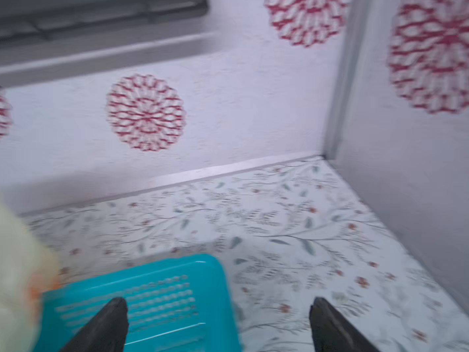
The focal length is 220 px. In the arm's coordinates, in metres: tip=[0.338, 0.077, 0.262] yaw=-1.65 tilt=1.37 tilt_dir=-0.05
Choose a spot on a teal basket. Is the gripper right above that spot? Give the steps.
Teal basket: at (183, 349)
Spot straight below the gripper: below the picture
Gap right in the picture ≈ -0.088 m
Gap up in the picture ≈ 0.064 m
Picture right, in the arm's axes = (cos(yaw), sin(yaw)) = (cos(-1.65), sin(-1.65)) = (-0.079, -0.997)
Picture up, in the arm's axes = (-sin(yaw), cos(yaw)) = (0.997, -0.079)
Move = gap right · picture right + gap up · picture up = -0.088 · (-0.079, -0.997) + 0.064 · (0.997, -0.079) = (0.071, 0.083) m
New position = tip + move = (0.338, 0.077) + (0.071, 0.083) = (0.409, 0.160) m
Length of the move = √(0.071² + 0.083²) = 0.109 m
Lined up (within 0.02 m)? 0.109 ≥ 0.02, so no
